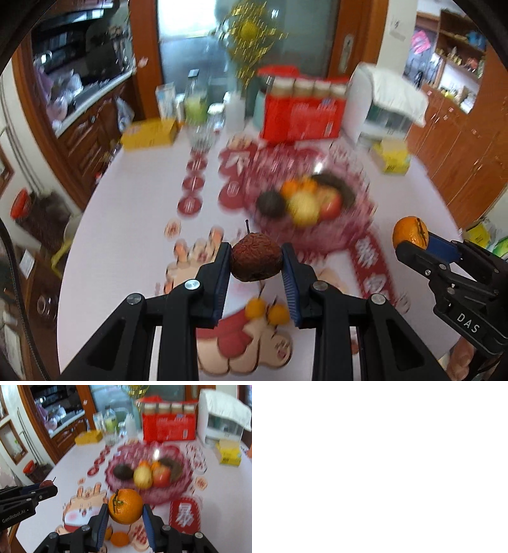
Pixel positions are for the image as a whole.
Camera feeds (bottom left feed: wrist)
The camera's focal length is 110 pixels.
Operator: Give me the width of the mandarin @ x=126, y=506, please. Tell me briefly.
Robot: The real width of the mandarin @ x=126, y=506 is roughly 3.5cm.
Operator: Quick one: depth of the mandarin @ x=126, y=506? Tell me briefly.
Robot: The depth of the mandarin @ x=126, y=506 is 10.3cm.
